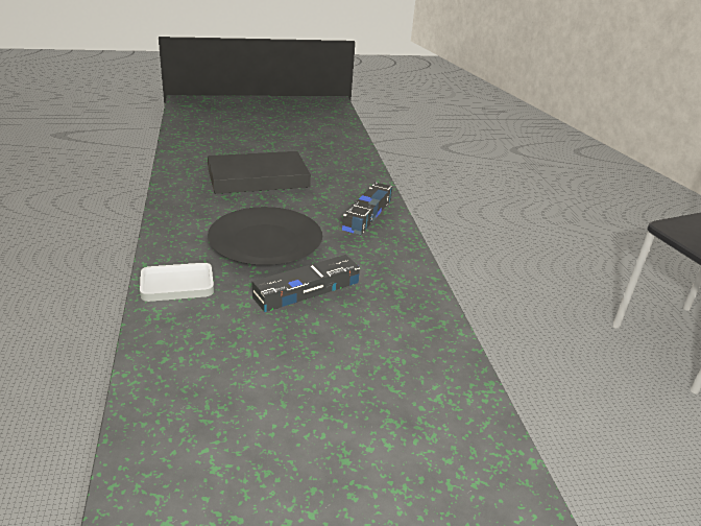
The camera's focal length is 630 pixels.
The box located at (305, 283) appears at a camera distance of one hundred ten centimetres.
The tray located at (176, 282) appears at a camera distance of one hundred thirteen centimetres.
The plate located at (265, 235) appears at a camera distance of one hundred twenty-nine centimetres.
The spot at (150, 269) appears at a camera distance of one hundred fifteen centimetres.
